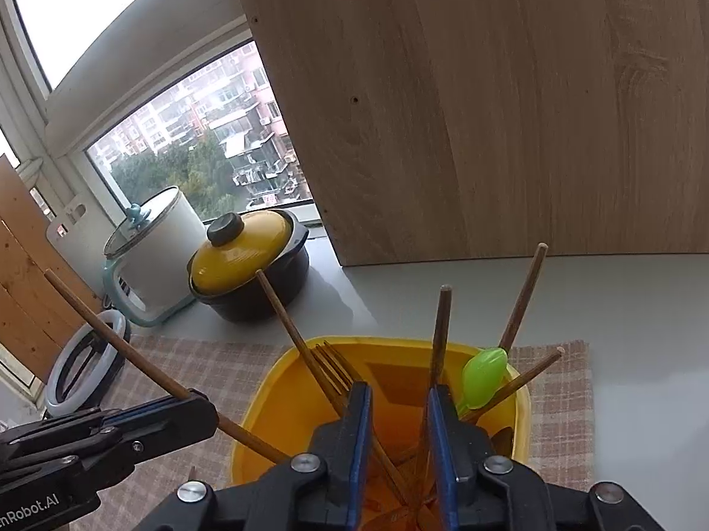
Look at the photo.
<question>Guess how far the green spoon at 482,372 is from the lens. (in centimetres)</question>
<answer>16.0cm</answer>
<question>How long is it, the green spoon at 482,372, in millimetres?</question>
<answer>27mm</answer>
